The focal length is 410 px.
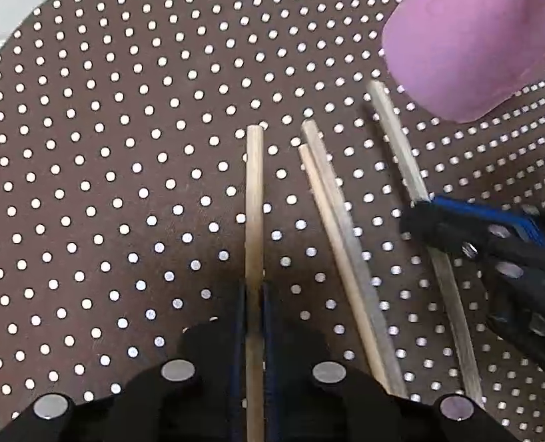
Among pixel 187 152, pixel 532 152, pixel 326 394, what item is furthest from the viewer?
pixel 532 152

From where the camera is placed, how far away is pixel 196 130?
6.87 inches

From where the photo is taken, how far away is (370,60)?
0.669 ft

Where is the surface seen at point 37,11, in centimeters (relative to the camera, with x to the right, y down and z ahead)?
(-12.3, -10.9, 17.0)

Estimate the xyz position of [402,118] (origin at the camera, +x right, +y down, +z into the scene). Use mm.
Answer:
(67, -52, 199)

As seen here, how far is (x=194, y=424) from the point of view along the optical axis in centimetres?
6.8

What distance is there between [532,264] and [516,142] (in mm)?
138

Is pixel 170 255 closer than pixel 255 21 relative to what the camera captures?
Yes

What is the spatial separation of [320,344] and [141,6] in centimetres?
18.3

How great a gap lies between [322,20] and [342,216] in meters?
0.11

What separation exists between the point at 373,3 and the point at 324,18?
0.04 metres

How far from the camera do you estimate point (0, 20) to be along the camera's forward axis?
24.92 inches

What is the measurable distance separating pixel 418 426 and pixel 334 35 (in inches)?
7.62

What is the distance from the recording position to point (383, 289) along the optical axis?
0.18 metres

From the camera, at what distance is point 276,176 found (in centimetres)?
17.9

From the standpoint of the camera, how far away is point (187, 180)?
169 millimetres

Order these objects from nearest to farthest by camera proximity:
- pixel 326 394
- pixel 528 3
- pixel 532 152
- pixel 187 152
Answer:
1. pixel 326 394
2. pixel 528 3
3. pixel 187 152
4. pixel 532 152

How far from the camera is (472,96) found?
0.18m

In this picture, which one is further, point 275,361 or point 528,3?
point 528,3

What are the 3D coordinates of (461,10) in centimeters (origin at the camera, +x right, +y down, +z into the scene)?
(8.2, -8.8, 14.6)

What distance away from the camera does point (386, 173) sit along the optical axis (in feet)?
0.62

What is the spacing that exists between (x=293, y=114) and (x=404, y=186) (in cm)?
6.3

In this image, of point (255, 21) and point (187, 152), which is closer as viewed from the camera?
point (187, 152)
